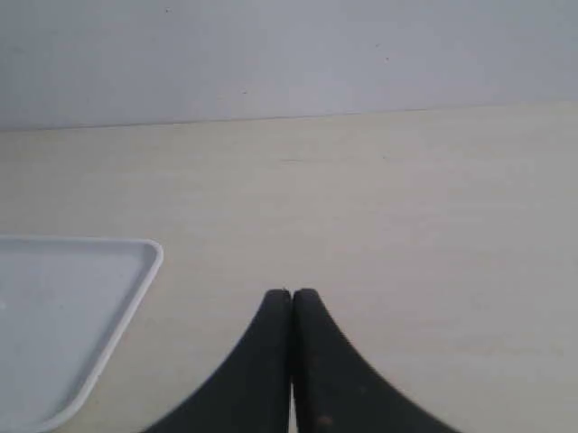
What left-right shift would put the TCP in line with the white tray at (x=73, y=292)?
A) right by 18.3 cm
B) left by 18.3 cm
B
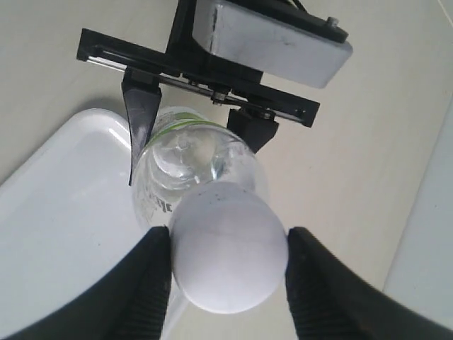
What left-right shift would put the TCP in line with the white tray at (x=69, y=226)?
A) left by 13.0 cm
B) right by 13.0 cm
A
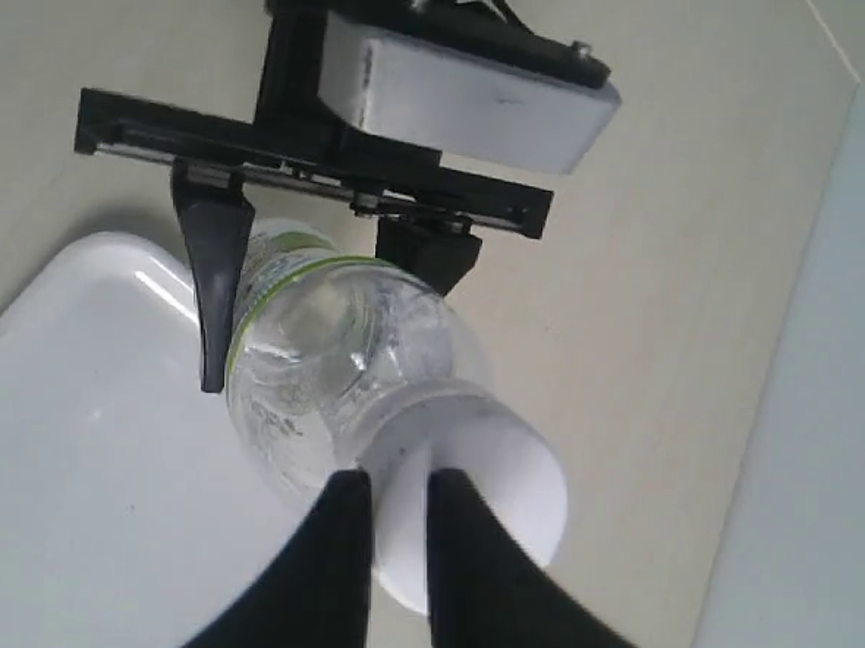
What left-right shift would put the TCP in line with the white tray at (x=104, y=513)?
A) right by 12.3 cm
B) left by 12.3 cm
B
